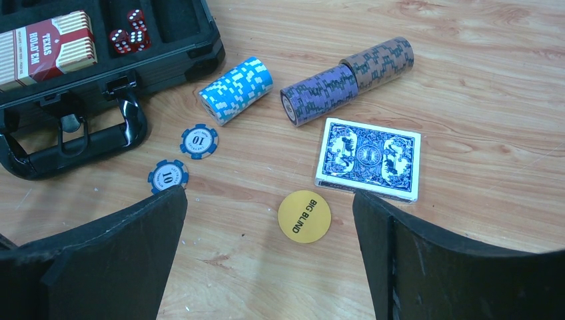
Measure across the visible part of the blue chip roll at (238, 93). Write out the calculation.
Actual size ≈ 3.8 cm
Endpoints: (225, 74), (248, 106)
Apparent size = √((248 − 225)² + (106 − 74)²) = 39 px
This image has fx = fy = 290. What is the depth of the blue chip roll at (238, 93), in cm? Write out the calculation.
Distance from the camera = focal length × actual size ÷ apparent size = 290 × 3.8 ÷ 39 = 28.3 cm
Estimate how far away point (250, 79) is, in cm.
28.0
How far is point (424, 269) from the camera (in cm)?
7.4
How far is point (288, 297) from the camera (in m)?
0.236
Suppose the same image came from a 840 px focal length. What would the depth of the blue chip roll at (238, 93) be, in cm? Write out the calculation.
Distance from the camera = focal length × actual size ÷ apparent size = 840 × 3.8 ÷ 39 = 81.8 cm
